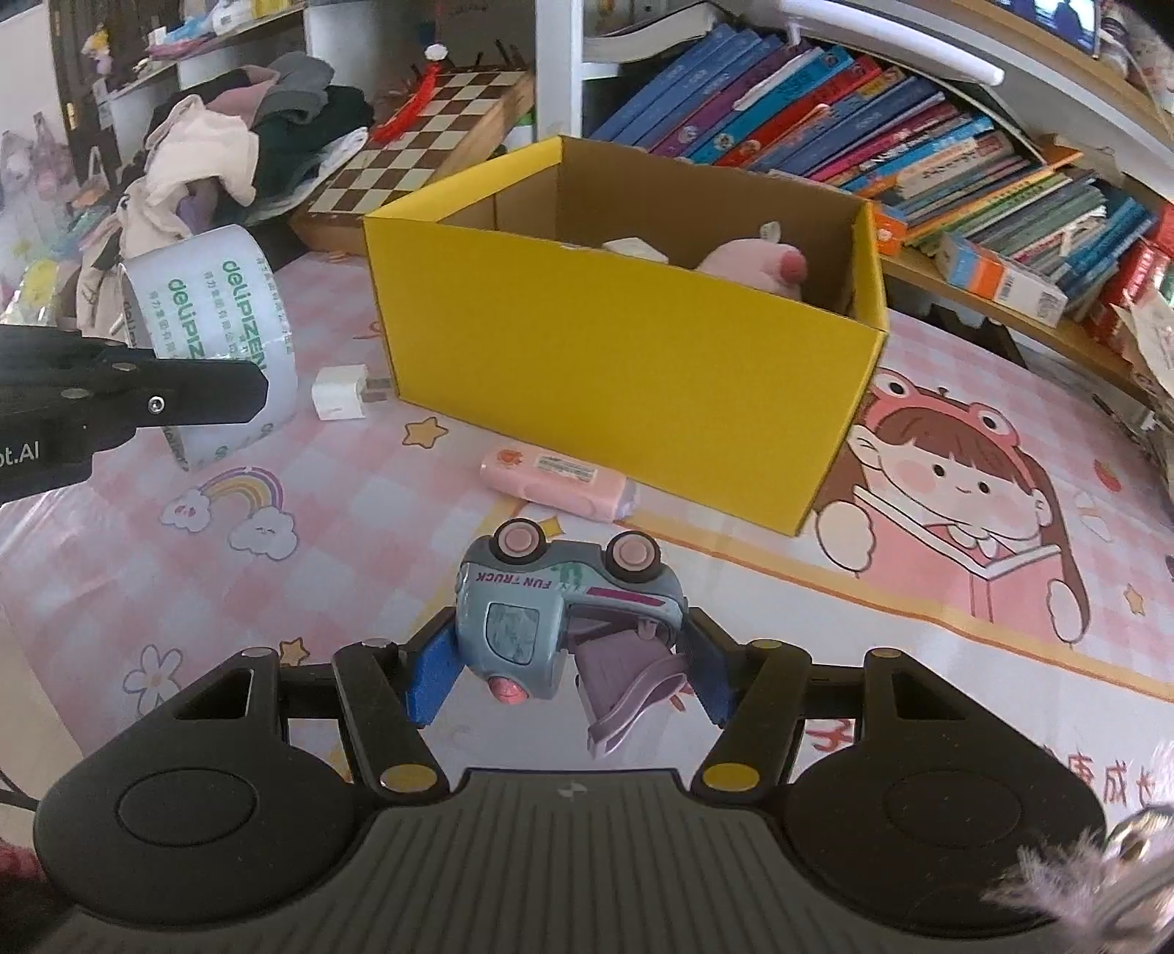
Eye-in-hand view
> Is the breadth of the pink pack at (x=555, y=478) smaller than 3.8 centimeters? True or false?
true
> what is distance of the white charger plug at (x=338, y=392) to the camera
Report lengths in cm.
28.8 centimeters
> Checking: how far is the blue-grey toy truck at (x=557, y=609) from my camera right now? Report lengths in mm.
118 millimeters
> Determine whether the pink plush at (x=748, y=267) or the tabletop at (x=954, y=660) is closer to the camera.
the tabletop
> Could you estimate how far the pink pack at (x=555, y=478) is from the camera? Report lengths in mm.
251 millimeters
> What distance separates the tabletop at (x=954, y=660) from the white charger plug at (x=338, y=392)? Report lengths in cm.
34.9 centimeters
